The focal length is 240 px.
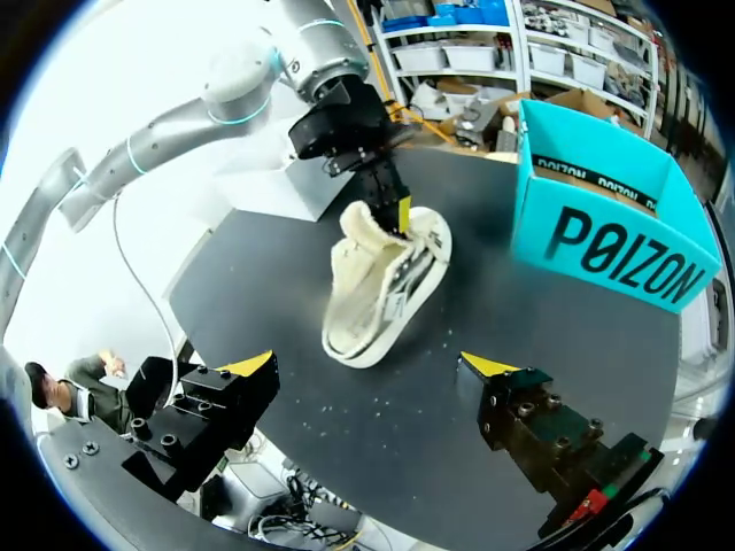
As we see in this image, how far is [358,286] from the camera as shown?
308mm

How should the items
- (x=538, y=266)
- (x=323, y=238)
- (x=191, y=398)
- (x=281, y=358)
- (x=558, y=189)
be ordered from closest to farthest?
(x=191, y=398)
(x=558, y=189)
(x=538, y=266)
(x=281, y=358)
(x=323, y=238)

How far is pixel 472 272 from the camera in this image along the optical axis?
0.33 m

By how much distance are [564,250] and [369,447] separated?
1.173 feet

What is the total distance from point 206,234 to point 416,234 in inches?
46.88

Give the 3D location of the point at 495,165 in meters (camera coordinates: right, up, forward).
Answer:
(0.274, 0.233, 0.440)

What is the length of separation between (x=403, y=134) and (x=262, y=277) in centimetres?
38.5

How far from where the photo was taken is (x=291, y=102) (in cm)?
148.9

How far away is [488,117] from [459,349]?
1696 mm

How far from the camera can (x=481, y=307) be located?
0.30 meters

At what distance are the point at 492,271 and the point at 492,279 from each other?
13 mm

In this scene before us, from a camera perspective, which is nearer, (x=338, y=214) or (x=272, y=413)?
(x=272, y=413)

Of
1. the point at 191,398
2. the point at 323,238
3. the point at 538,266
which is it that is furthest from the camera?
the point at 323,238

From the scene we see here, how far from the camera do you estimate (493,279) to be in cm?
31.6

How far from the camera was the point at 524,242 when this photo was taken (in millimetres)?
281

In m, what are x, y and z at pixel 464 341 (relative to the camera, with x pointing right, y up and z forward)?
(0.121, -0.087, 0.284)

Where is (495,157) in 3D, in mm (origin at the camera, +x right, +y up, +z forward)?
(781, 715, 1235)

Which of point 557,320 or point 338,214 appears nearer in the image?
point 557,320

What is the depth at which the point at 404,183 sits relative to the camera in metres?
0.49

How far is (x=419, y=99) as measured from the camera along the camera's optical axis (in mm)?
1997

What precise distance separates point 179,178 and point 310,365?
4.741 ft

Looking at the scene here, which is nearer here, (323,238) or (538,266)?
(538,266)

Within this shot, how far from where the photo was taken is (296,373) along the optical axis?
0.33 meters
